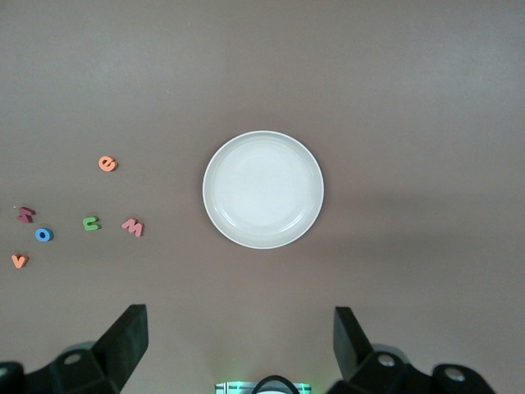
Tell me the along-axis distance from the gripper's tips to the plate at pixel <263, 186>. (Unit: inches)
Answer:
15.1 in in the pointing direction.
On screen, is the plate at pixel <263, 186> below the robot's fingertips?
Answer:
No.
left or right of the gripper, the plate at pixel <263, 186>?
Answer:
Hmm, right.
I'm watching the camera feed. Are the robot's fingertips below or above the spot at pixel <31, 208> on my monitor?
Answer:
The robot's fingertips appear below the spot at pixel <31, 208> in the photo.
